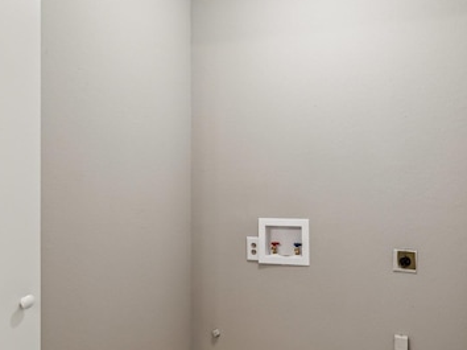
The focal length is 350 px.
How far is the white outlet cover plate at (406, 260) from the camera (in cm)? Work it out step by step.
Endpoints: (393, 260), (417, 260)
True size: about 13.9 cm
Apparent size = 417 - 393 = 24 px
Distance from the camera = focal length * true size / apparent size = 350 * 13.9 / 24 = 202.7 cm
